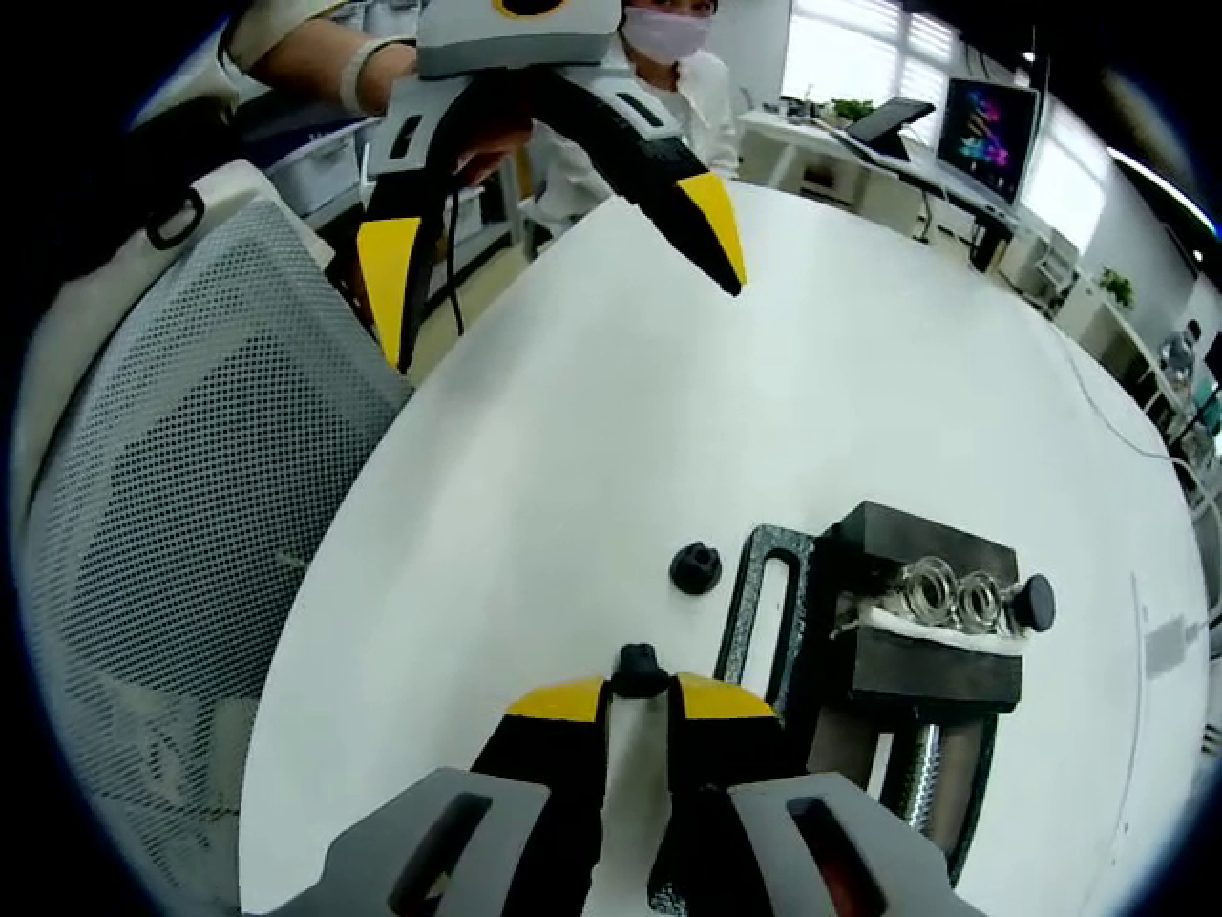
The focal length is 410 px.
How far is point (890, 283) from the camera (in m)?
0.284
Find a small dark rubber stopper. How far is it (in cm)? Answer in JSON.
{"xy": [697, 564], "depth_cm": 13.7}
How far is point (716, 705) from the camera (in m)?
0.089
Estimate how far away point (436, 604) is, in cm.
13.8
